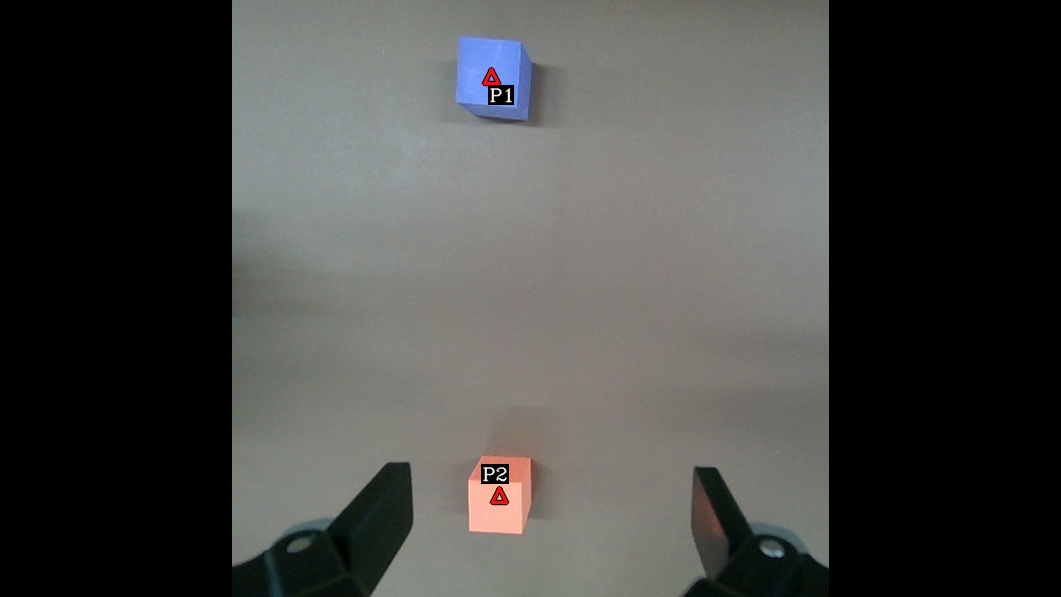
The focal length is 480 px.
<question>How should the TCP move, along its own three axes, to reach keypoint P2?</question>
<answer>left 8.4 centimetres, down 19.8 centimetres and forward 34.7 centimetres</answer>
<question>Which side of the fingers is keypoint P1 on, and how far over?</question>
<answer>left 7.8 centimetres</answer>
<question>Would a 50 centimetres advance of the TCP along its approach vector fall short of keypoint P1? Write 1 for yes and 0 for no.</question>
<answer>0</answer>
